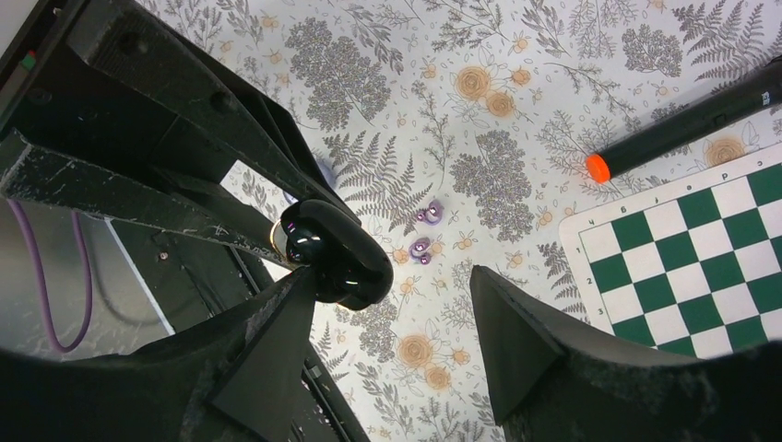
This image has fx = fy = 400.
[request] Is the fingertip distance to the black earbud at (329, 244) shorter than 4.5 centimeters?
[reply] yes
